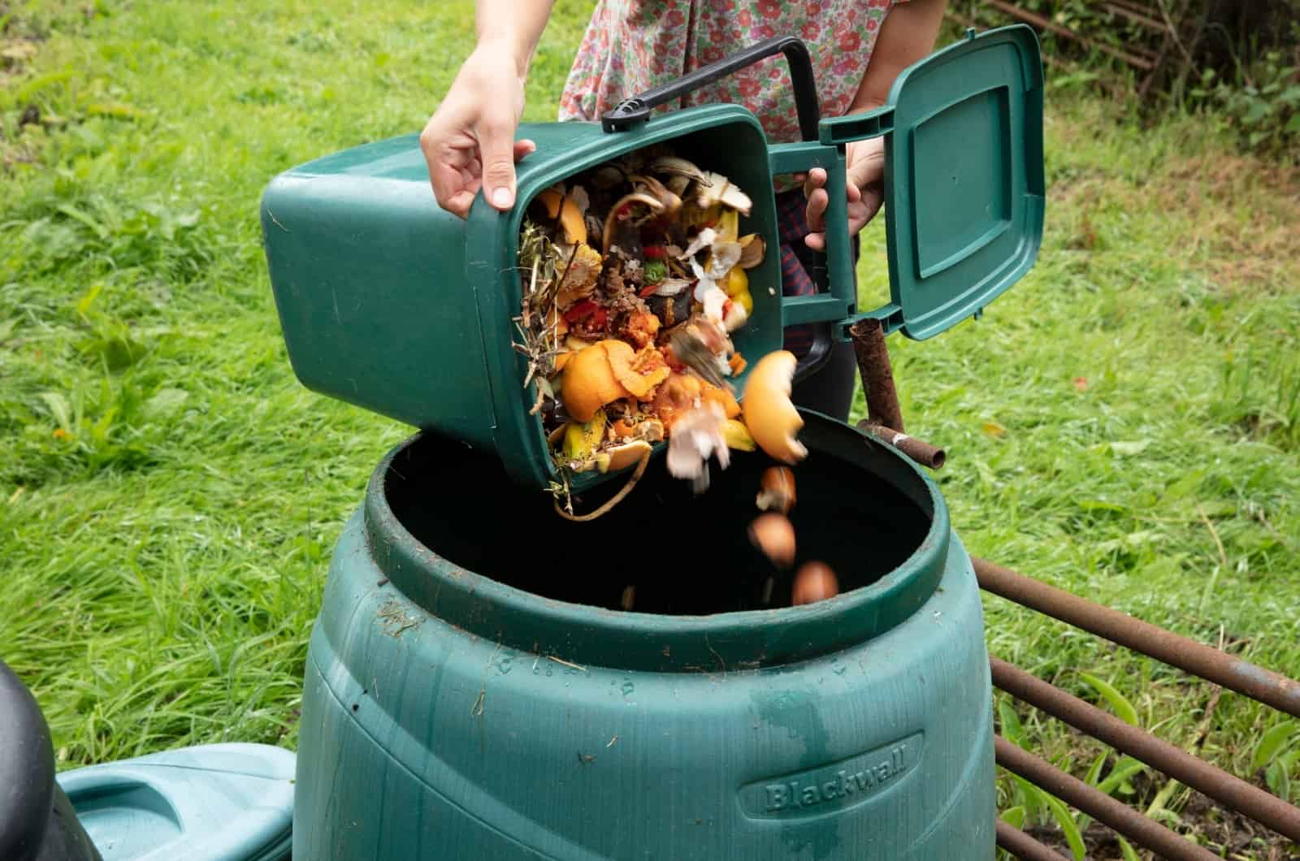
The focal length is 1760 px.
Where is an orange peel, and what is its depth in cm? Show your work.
Location: (773, 407)
Opposite edges: (769, 352), (782, 462)
Span in pixels = √((782 - 769)² + (462 - 352)²) = 111 px
Real span ≈ 7.1 cm
Depth = focal length · real span / span in pixels = 1760 · 7.1 / 111 = 112.6 cm
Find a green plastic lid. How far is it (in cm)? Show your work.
Location: (957, 175)
Opposite edges: (933, 335), (981, 36)
Span in pixels = √((981 - 933)² + (335 - 36)²) = 303 px
Real span ≈ 22.1 cm
Depth = focal length · real span / span in pixels = 1760 · 22.1 / 303 = 128.4 cm
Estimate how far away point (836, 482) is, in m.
1.235
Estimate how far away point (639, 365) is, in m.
1.110
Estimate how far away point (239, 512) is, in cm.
179.2
